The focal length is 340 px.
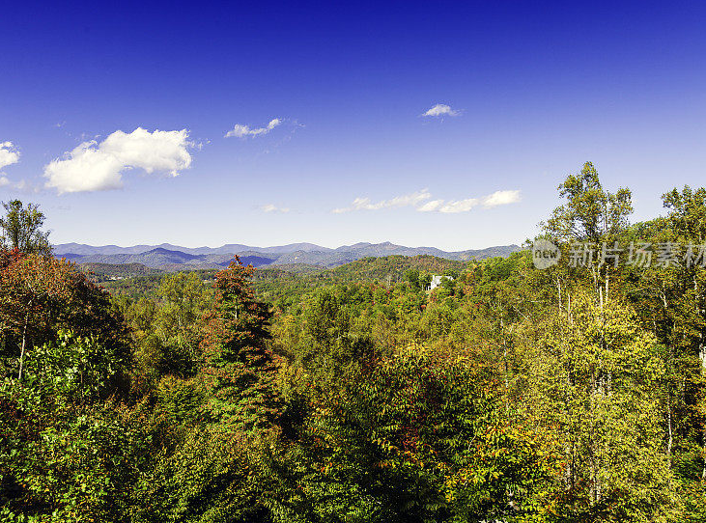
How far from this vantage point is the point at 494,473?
10.4 meters

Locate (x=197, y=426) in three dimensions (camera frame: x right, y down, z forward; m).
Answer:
(-9.63, 10.24, 21.40)

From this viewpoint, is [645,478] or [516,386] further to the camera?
[516,386]

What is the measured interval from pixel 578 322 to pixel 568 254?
1101cm

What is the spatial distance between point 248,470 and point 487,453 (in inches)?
442

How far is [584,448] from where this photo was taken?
46.1ft

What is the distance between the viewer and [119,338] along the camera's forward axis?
23887mm

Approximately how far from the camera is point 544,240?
27.2 meters

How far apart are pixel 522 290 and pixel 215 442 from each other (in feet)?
126

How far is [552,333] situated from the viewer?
18.2 metres

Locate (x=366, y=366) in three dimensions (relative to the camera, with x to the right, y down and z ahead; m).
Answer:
(1.03, 7.72, 24.98)

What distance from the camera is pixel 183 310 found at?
73.0 meters

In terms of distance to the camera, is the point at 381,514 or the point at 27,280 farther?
the point at 27,280

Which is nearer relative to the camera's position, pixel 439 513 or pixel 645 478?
pixel 439 513

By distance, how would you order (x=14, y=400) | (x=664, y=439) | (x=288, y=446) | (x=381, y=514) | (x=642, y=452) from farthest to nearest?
(x=664, y=439), (x=288, y=446), (x=642, y=452), (x=381, y=514), (x=14, y=400)

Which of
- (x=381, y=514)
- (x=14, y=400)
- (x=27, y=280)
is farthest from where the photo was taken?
(x=27, y=280)

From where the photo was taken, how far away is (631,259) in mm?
26543

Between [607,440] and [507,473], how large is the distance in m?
5.18

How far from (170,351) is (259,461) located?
33.0 m

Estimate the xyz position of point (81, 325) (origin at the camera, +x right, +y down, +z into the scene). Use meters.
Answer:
(-15.94, 3.78, 20.30)

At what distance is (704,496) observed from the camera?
19.5 meters

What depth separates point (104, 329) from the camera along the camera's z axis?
21742 millimetres

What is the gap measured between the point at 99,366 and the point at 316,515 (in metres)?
9.55
